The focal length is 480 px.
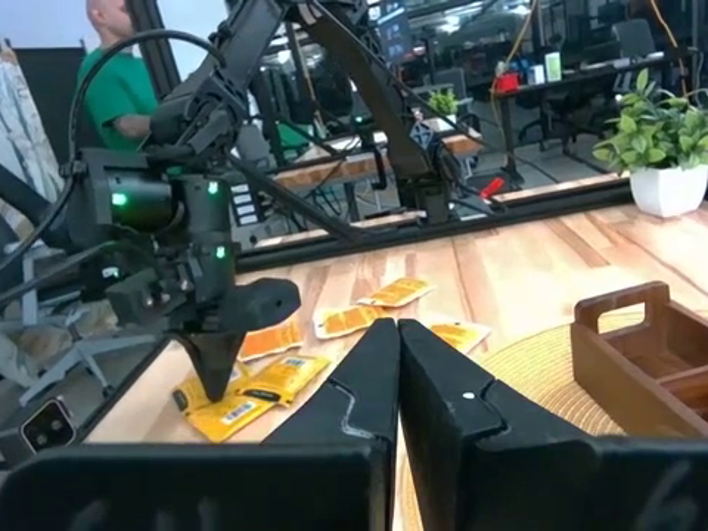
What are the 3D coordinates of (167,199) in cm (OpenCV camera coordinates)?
(-15.1, -5.3, 38.9)

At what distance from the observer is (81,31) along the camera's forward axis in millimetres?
3342

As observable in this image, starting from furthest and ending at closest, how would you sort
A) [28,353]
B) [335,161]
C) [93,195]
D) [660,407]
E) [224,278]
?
1. [28,353]
2. [335,161]
3. [224,278]
4. [93,195]
5. [660,407]

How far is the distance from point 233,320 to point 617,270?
1.337ft

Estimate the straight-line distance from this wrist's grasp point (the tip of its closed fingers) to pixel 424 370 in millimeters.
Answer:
29

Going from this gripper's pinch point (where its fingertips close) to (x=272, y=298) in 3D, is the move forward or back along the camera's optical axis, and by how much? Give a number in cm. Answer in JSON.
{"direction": "forward", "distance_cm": 28.6}

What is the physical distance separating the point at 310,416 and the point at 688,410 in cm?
26.3

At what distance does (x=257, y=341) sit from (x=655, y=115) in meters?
0.555

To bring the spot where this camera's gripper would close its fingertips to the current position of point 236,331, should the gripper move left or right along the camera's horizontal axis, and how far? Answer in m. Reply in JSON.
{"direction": "left", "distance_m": 0.106}

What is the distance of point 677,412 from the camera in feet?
0.817

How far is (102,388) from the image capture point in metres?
2.376

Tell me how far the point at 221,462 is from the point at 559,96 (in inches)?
187.43

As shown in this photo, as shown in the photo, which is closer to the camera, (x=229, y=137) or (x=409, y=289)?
(x=229, y=137)

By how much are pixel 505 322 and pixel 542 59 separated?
4.181m

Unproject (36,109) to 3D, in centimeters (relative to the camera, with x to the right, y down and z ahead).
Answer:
(-193.2, -94.6, 289.1)

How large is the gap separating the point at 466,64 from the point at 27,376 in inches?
152.91

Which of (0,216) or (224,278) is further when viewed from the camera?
(0,216)

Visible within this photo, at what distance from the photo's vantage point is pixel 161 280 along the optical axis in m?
0.377

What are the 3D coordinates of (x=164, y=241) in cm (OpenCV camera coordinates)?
(-15.8, -2.0, 40.0)

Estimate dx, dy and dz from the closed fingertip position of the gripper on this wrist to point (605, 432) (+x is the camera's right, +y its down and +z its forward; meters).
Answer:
(0.153, 0.092, 0.201)

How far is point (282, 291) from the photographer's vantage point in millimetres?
405

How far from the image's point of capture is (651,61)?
3967 mm

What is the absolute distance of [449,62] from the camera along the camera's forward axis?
4.029 metres

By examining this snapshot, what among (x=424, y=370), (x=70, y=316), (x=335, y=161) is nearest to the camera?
(x=424, y=370)

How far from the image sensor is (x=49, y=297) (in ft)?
7.092

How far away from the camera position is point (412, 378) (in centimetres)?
8.7
